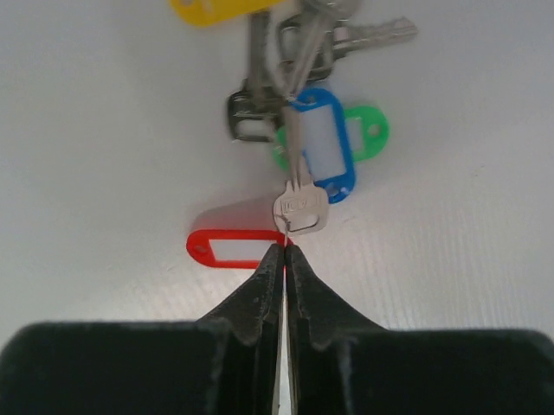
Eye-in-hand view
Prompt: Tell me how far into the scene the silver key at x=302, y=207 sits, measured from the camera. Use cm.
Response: 15.8 centimetres

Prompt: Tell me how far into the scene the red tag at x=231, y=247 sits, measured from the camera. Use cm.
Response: 16.7 centimetres

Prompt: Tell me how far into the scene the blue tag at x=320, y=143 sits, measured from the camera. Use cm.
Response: 15.3 centimetres

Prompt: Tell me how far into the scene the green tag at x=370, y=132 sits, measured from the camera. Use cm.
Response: 15.6 centimetres

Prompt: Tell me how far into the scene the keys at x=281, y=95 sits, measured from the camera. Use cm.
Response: 14.8 centimetres

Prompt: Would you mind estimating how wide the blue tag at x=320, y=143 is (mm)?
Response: 20 millimetres

